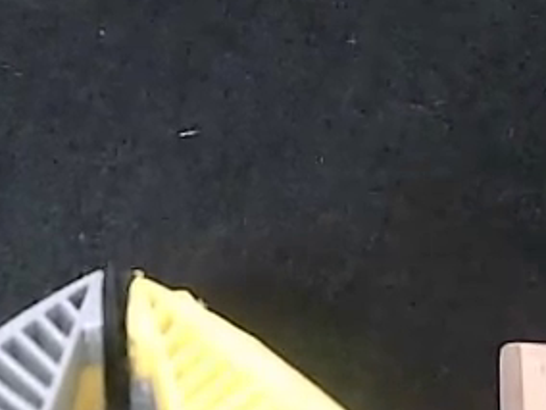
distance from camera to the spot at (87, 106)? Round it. 0.17 metres
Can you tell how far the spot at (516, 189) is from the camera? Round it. 0.19 metres
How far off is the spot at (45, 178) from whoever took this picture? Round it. 0.17 metres
